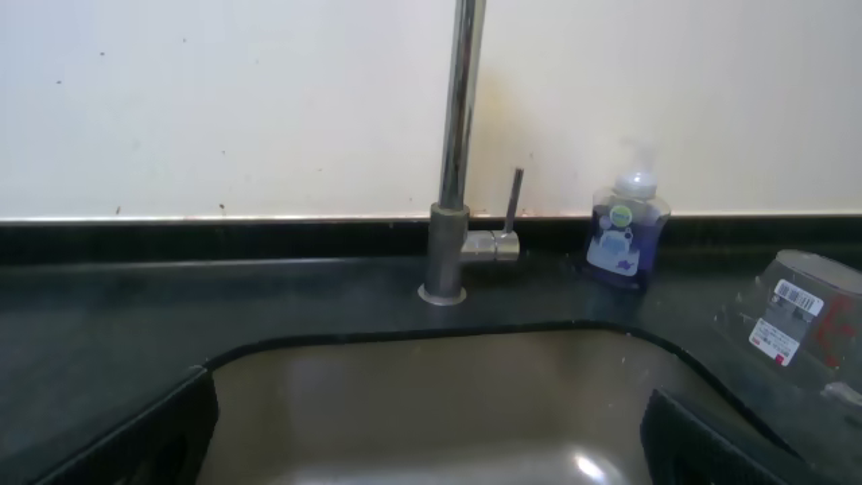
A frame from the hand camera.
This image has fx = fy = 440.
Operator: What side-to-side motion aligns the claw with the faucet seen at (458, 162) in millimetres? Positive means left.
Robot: -20
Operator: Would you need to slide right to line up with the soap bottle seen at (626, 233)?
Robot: yes
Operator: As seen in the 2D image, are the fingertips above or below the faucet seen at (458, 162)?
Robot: below
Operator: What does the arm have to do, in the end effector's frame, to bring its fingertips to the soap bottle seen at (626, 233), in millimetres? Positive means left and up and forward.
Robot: [-207, -140, 357]
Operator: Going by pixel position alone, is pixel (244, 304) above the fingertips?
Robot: yes
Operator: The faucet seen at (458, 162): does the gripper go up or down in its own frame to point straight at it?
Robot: down
